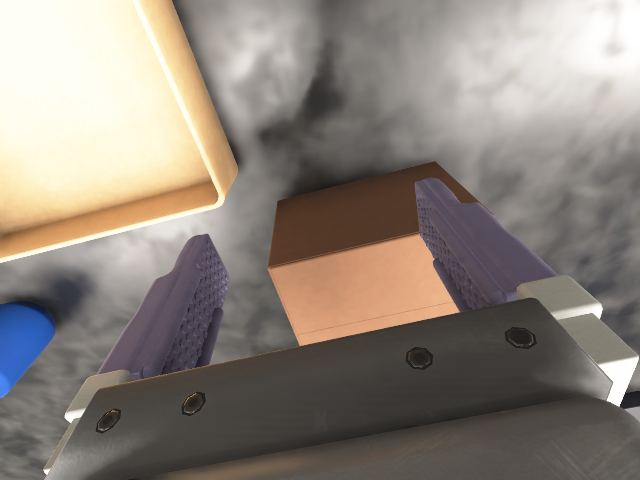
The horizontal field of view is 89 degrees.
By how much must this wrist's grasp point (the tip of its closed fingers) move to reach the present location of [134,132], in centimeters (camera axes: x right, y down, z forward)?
(-13.8, -7.8, 9.3)

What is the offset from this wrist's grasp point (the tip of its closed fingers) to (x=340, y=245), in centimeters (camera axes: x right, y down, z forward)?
(1.5, 0.7, 5.0)

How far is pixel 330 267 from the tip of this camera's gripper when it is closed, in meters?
0.053

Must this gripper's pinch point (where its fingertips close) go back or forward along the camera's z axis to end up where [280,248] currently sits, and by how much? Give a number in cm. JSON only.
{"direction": "forward", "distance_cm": 6.4}

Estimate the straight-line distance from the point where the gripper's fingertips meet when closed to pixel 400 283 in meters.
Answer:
0.085

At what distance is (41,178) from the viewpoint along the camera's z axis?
0.860 ft

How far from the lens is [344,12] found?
0.218 m

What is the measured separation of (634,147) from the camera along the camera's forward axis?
27.7 centimetres

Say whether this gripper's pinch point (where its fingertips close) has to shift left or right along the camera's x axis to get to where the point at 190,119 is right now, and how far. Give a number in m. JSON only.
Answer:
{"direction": "left", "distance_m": 0.075}

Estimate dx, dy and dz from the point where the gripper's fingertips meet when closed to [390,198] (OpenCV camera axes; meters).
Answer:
(0.053, -0.027, 0.085)

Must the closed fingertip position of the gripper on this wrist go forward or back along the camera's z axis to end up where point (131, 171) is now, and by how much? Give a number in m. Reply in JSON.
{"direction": "forward", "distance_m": 0.109}

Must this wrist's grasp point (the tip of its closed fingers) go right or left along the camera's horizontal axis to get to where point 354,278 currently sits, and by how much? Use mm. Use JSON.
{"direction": "right", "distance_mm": 24}

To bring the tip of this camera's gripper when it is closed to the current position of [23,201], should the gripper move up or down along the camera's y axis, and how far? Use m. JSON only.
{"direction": "up", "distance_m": 0.029}

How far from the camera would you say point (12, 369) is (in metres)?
0.288

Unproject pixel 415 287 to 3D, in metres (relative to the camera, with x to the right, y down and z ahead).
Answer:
(0.062, 0.031, 0.213)

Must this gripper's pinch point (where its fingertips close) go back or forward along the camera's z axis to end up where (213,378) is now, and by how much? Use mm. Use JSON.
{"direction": "back", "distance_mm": 87}

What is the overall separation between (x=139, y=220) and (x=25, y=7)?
146 mm

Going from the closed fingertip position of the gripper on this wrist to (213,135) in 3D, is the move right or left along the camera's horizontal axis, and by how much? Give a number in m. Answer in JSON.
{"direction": "left", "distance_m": 0.071}

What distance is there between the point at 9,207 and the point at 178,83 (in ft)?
0.685

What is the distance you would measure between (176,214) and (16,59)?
0.147 metres
